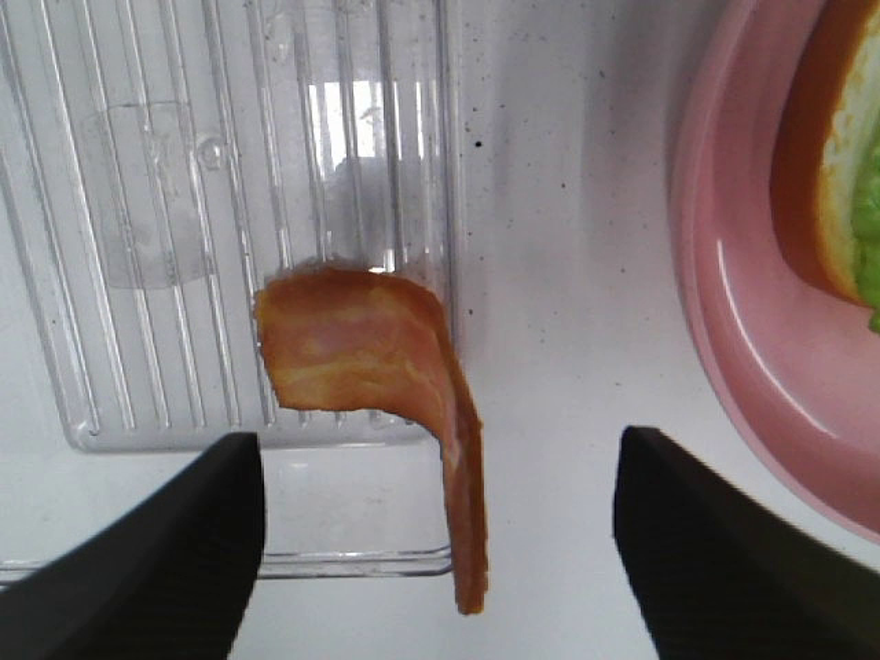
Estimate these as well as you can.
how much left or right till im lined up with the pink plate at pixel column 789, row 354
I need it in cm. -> 10.3 centimetres right
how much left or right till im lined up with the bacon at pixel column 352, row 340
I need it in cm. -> 2.4 centimetres left
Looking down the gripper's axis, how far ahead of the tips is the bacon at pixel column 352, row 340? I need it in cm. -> 8.2 centimetres
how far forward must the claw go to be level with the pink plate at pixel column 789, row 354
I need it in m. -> 0.076 metres
